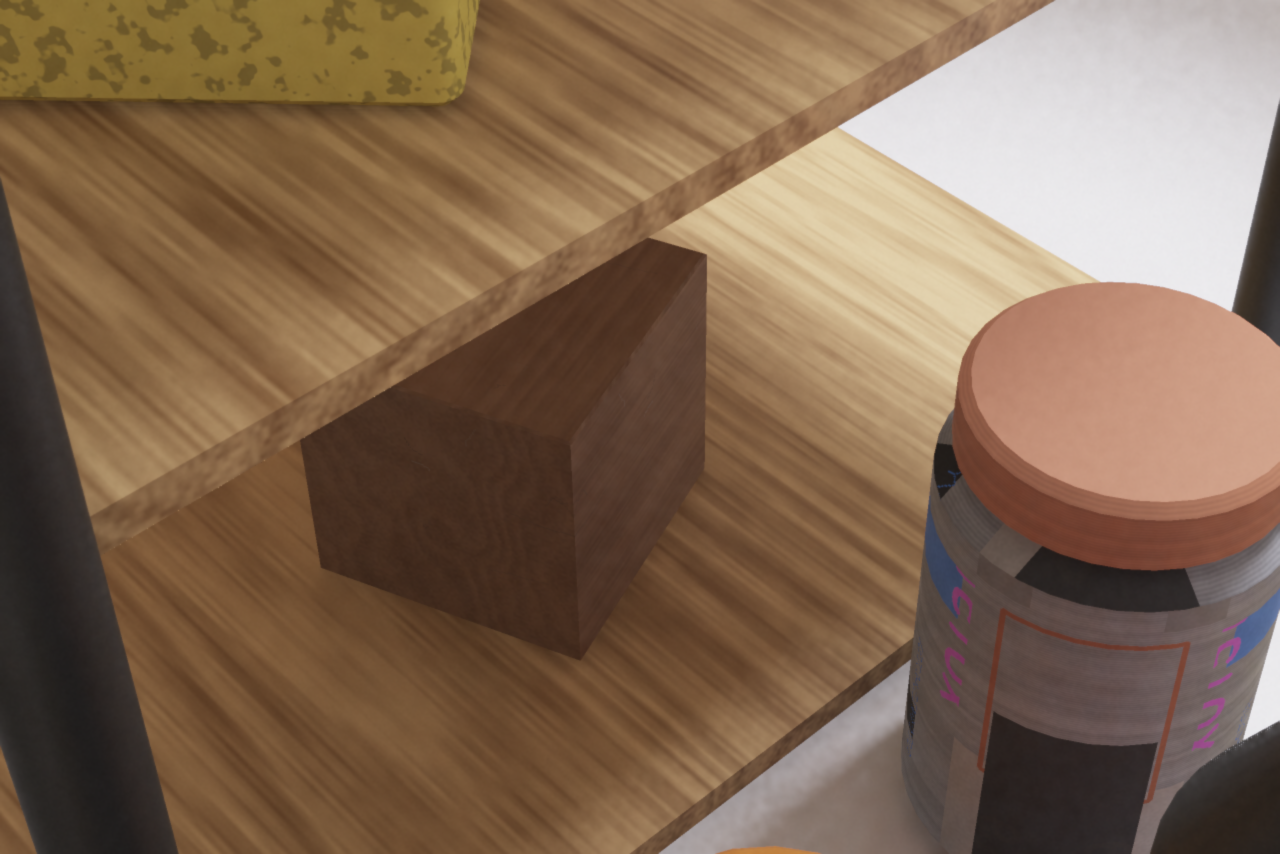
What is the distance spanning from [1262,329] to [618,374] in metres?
0.156

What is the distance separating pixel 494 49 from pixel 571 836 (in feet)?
0.500

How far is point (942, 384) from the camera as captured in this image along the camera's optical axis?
0.495 metres

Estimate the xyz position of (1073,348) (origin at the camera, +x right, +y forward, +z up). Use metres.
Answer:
(0.071, 0.357, 0.013)

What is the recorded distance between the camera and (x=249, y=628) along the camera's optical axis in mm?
444

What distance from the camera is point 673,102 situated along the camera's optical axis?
0.322m

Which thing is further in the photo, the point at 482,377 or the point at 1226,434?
the point at 482,377

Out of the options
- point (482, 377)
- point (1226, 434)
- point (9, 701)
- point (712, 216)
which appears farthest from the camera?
point (712, 216)

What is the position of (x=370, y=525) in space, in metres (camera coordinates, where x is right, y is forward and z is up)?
(-0.054, 0.438, -0.020)

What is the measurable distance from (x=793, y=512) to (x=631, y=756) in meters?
0.073

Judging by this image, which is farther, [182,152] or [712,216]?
[712,216]

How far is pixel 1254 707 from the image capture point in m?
0.435

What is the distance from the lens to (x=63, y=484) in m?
0.244

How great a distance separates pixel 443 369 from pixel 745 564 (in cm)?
8.4

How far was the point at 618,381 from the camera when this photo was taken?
40.9 cm

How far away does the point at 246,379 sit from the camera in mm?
278

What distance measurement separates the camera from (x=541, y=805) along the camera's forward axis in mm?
411
